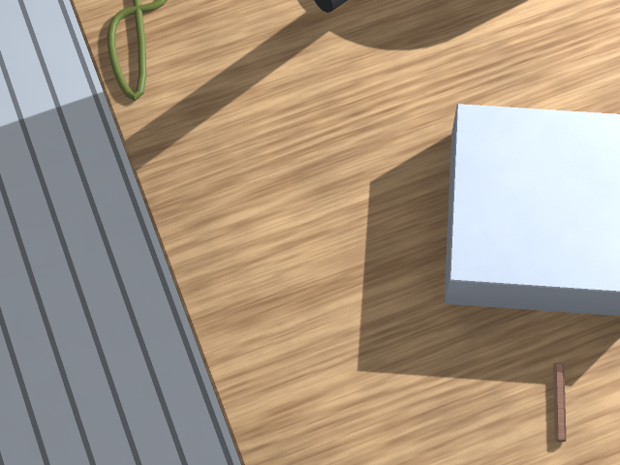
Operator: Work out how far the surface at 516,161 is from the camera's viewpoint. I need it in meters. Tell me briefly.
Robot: 1.029 m from the camera.
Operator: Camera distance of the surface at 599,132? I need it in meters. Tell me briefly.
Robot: About 1.037 m from the camera.
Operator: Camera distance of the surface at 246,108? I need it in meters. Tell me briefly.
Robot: The camera is 1.106 m from the surface at 246,108.
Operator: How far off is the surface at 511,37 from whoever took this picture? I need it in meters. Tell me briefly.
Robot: Looks like 1.128 m.
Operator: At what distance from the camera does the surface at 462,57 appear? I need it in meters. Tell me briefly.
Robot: 1.122 m or so.
